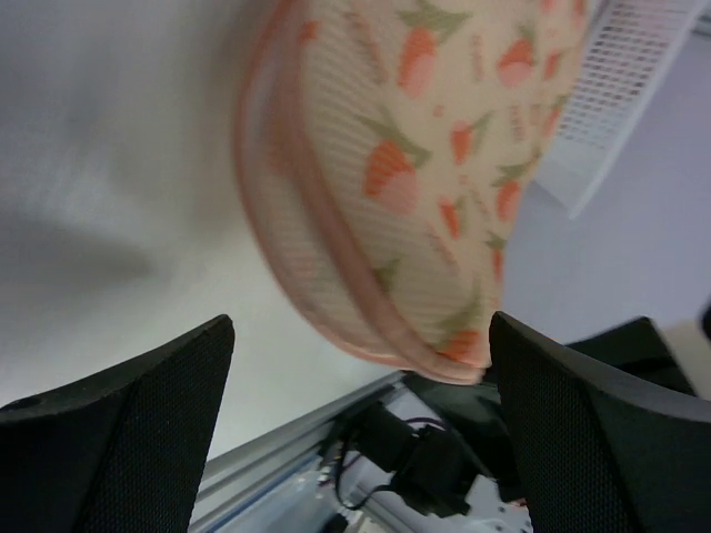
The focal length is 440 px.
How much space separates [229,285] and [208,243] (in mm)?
29

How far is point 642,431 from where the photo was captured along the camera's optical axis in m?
0.066

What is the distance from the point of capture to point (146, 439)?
0.091 meters

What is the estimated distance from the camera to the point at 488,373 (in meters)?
0.195

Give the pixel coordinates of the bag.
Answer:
(422,167)

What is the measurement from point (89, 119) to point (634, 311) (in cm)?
80.4

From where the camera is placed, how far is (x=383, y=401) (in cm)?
57.1

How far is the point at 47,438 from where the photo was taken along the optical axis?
0.206 ft

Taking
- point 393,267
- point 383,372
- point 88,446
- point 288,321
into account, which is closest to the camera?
point 88,446

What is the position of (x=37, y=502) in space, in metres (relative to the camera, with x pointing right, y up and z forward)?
(-0.048, -0.035, 0.064)

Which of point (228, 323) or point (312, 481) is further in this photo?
point (312, 481)

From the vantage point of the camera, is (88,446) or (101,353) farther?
(101,353)

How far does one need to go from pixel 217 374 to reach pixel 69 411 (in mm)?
64

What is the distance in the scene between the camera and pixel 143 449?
0.295ft

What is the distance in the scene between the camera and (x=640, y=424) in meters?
0.067

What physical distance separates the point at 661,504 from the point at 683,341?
7.33 inches

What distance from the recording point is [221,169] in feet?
0.474

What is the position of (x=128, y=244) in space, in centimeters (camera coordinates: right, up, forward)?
(-6.9, 0.7, 12.8)
